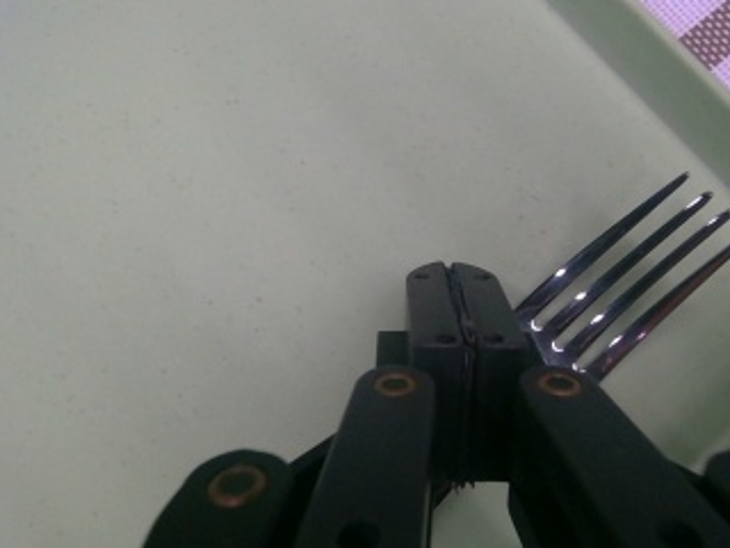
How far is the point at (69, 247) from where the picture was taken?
around 0.123m
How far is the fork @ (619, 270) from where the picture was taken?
around 0.111m
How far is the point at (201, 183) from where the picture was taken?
around 0.124m
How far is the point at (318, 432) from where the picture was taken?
around 0.112m
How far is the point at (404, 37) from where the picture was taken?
around 0.127m
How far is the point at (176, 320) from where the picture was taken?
around 0.119m
